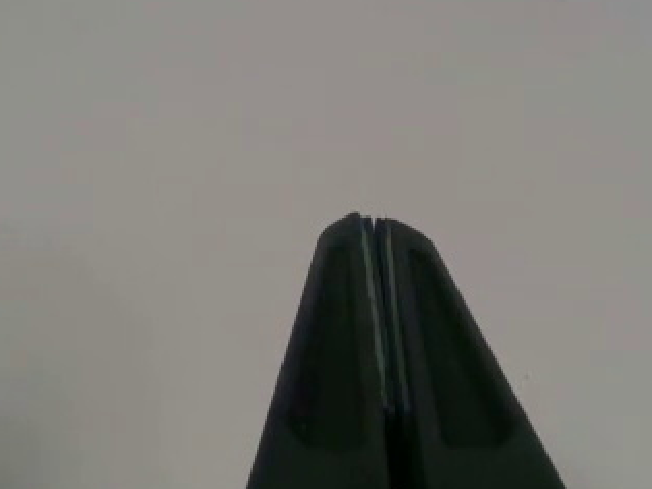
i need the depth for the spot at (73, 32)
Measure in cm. Approx. 49.5 cm
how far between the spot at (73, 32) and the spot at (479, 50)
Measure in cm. Approx. 30.2 cm
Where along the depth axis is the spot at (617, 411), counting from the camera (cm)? Approx. 31.8 cm
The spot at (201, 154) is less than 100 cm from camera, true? Yep
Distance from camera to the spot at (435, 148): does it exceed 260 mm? Yep
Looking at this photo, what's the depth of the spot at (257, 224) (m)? Approx. 0.382 m
